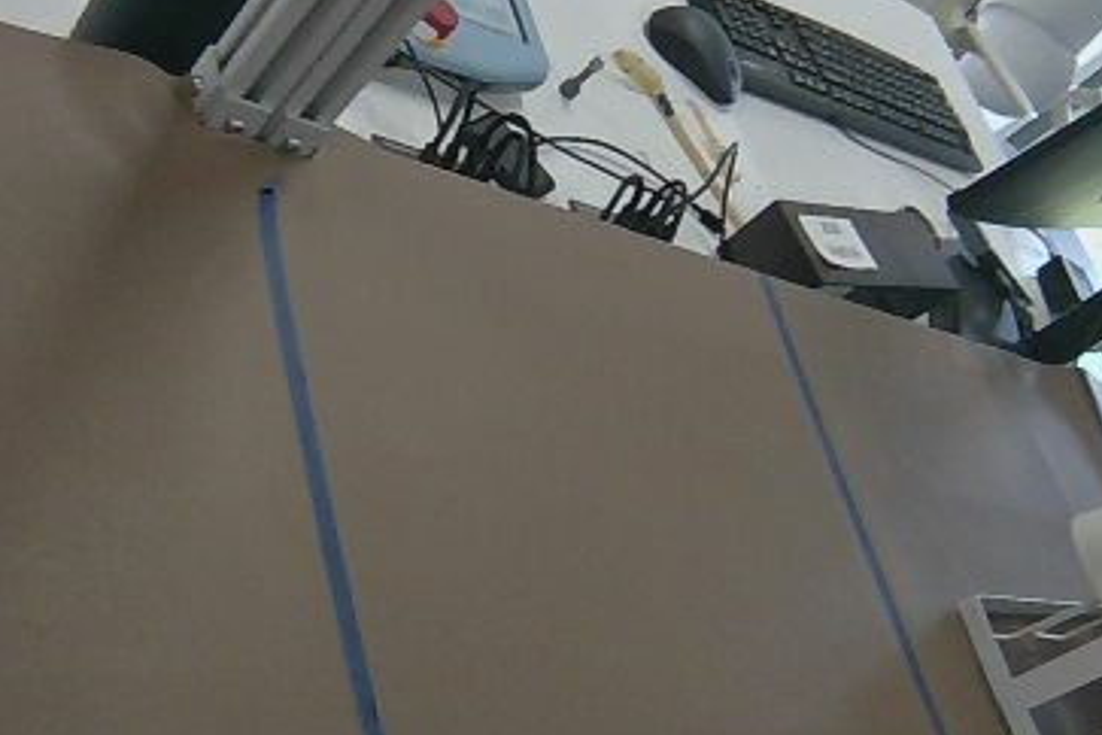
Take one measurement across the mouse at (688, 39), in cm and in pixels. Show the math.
Real size: about 9.1 cm
Endpoints: (657, 13), (739, 81)
Size in the image = sqrt((739 - 657)^2 + (81 - 13)^2) = 107 px
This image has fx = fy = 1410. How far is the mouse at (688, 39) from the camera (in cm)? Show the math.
Depth = focal length * real size / size in the image = 1410 * 9.1 / 107 = 119.9 cm
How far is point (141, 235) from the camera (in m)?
0.618
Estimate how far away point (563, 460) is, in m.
0.673
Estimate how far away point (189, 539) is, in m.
0.552
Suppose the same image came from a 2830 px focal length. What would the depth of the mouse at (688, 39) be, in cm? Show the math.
Depth = focal length * real size / size in the image = 2830 * 9.1 / 107 = 240.7 cm
